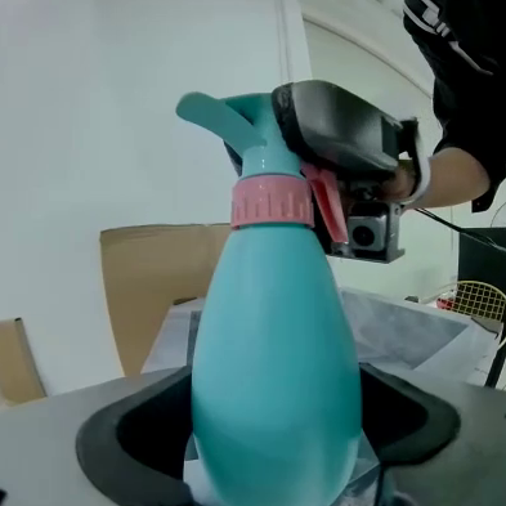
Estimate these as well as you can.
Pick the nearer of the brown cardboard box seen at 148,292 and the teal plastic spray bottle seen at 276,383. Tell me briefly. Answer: The teal plastic spray bottle is in front.
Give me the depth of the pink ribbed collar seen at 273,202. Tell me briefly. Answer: The camera is 81 mm from the pink ribbed collar seen at 273,202.
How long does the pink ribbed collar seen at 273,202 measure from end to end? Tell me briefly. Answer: I'd say 36 mm.
